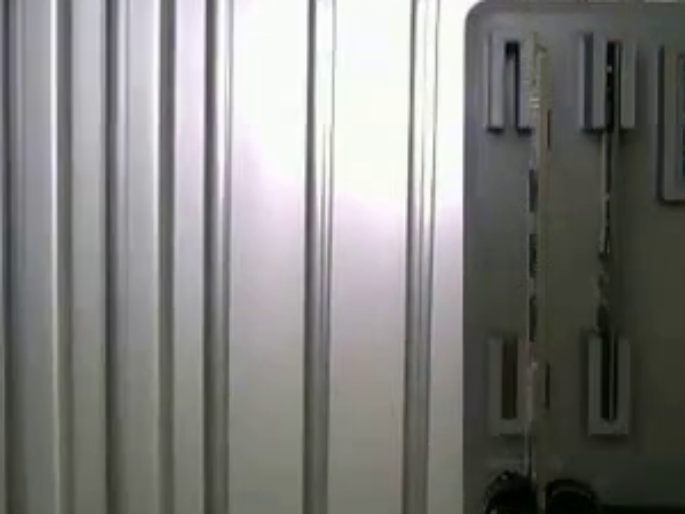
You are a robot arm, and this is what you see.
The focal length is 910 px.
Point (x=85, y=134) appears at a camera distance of 14 inches.
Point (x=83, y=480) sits 15 inches from the camera.
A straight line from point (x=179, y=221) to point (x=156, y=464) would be 4 inches long.
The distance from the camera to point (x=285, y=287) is 14 inches.
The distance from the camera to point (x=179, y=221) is 14 inches.
